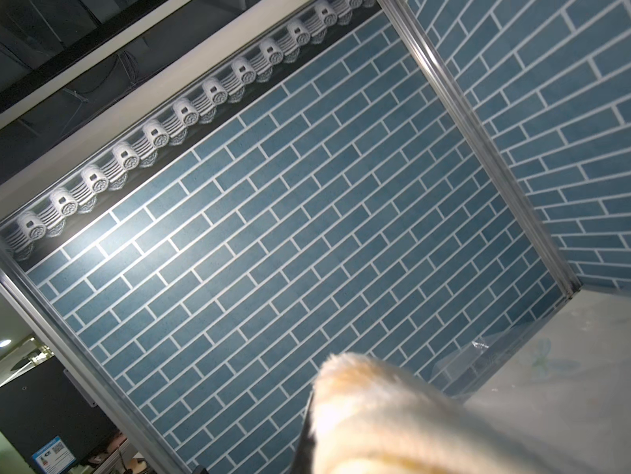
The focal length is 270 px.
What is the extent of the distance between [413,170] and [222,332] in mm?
591

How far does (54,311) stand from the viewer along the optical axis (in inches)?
23.06

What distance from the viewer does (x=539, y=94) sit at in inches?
20.05

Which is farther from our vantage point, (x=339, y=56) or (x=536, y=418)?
(x=339, y=56)

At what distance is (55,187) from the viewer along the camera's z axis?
1.922ft

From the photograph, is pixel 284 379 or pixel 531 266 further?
pixel 531 266

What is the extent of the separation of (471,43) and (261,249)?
616 millimetres

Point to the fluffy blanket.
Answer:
(392, 423)

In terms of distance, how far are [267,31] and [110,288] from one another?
2.122 feet

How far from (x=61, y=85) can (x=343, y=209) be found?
1.850 meters

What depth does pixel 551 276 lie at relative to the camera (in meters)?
0.708

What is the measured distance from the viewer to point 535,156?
59.1cm

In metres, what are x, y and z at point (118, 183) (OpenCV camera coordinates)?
(-0.428, -0.108, 0.596)

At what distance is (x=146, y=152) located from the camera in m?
0.601

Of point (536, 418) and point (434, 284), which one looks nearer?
point (536, 418)

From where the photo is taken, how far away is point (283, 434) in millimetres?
632

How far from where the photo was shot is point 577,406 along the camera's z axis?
458 mm

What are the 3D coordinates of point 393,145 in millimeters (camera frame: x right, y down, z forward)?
(197, -211, 663)
